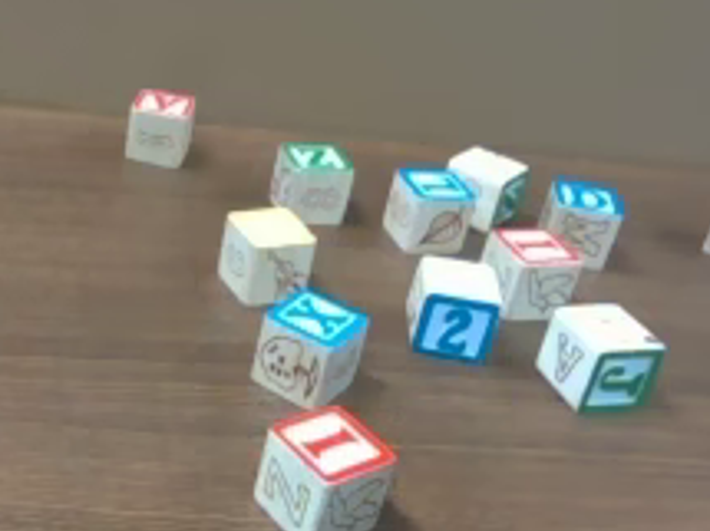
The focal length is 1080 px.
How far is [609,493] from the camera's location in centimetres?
41.1

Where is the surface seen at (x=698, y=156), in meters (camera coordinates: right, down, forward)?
(0.197, -0.065, 0.705)

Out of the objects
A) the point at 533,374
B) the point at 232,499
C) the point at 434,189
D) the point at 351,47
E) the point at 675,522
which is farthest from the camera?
the point at 351,47

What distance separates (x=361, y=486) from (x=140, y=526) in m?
0.07

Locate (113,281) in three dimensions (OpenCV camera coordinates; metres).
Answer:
(-0.103, 0.007, 0.454)

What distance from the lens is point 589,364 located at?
44.1 centimetres

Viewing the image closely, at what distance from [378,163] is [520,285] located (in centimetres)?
15.9

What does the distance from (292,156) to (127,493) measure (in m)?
0.23

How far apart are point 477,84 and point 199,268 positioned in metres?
0.24

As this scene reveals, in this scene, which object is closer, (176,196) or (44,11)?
(176,196)

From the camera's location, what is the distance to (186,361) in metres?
0.42

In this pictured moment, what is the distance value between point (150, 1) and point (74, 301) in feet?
0.72

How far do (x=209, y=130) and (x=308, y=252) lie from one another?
18.2 centimetres

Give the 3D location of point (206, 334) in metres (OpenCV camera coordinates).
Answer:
(-0.061, 0.028, 0.436)

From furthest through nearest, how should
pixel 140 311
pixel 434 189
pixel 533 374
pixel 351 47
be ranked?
1. pixel 351 47
2. pixel 434 189
3. pixel 533 374
4. pixel 140 311

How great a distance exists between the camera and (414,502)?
0.38 meters

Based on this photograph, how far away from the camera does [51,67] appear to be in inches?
23.14

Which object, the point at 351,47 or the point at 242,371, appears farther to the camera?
the point at 351,47

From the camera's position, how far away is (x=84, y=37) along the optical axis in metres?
0.58

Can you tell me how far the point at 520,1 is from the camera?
628 millimetres

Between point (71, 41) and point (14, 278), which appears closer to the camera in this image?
point (14, 278)

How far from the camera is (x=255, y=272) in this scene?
456 millimetres

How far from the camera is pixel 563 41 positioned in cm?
64.7
